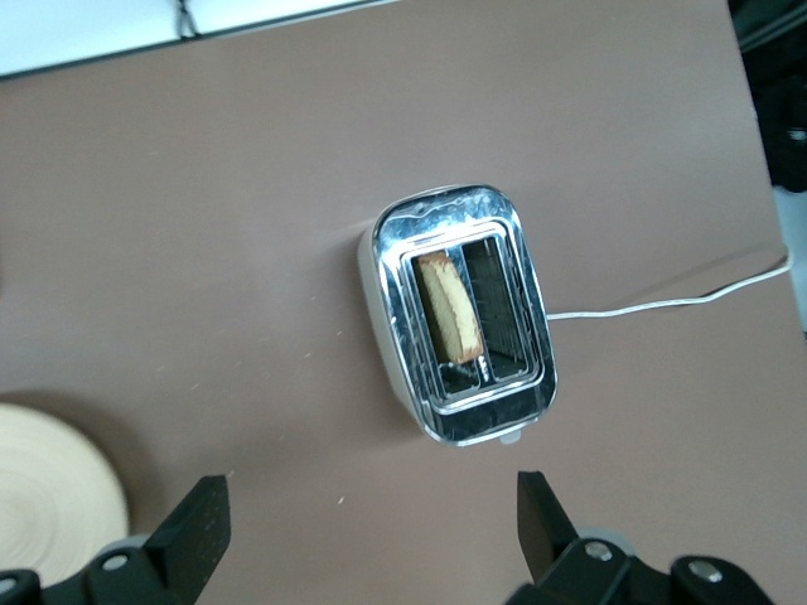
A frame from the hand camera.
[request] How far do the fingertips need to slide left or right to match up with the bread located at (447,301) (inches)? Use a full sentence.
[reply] Seen from the wrist camera, the bread located at (447,301) is offset from the fingertips by 1.9 in to the right.
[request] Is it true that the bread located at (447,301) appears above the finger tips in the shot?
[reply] Yes.
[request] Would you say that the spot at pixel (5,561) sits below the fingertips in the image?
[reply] Yes.
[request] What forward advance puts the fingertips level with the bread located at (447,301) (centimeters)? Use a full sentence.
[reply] In the gripper's forward direction, the gap from the tips to the bread located at (447,301) measures 27.0 cm.
